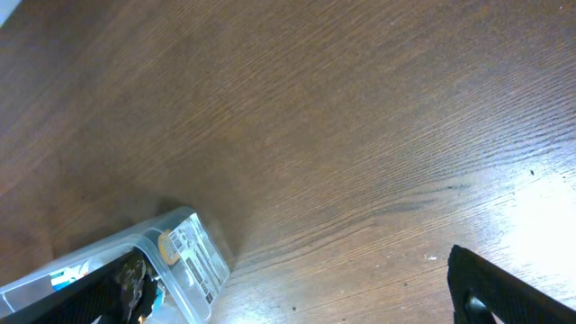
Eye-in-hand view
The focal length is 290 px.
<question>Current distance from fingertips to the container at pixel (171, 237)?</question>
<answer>23.1 centimeters.</answer>
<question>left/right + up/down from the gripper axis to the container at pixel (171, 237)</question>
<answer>Left: 11.5 centimeters and down: 11.9 centimeters.</answer>
